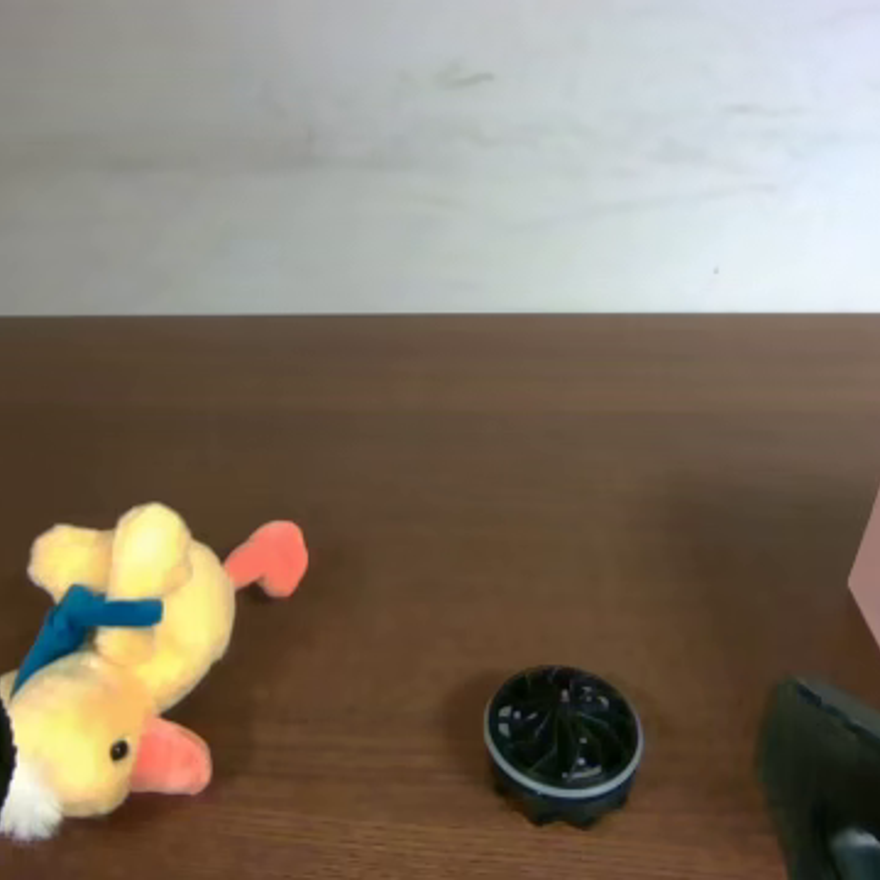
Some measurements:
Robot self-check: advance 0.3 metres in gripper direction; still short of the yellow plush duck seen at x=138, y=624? Nope
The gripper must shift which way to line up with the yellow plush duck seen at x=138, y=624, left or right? left
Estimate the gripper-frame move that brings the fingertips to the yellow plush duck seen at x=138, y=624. Left by 0.084 metres / down by 0.100 metres / forward by 0.141 metres
